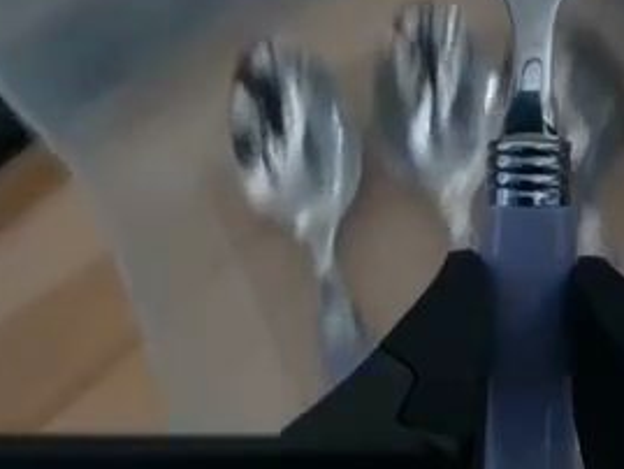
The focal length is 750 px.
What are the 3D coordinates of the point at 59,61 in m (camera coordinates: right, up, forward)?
(-0.069, 0.049, 0.225)

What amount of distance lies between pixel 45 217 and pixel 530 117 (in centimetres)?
16.8

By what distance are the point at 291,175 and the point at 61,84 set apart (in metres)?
0.07

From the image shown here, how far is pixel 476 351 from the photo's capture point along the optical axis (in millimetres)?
75

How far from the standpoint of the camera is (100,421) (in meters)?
0.21

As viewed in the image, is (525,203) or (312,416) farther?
(525,203)

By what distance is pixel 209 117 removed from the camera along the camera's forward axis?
0.719 ft

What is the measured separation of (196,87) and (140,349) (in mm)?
73

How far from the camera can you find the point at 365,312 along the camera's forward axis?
0.670 ft

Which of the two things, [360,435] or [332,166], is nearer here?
[360,435]

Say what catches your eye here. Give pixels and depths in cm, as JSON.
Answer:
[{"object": "lavender handle", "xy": [532, 326], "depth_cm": 9.2}]

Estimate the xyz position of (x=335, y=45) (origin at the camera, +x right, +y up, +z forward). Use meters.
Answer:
(0.007, 0.052, 0.208)

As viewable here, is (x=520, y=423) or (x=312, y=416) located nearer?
(x=312, y=416)

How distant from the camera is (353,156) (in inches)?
8.10

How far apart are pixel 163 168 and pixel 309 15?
59 mm

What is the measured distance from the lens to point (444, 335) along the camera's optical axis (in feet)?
0.26

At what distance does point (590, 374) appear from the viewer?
0.280 ft

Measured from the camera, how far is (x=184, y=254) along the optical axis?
0.22 m
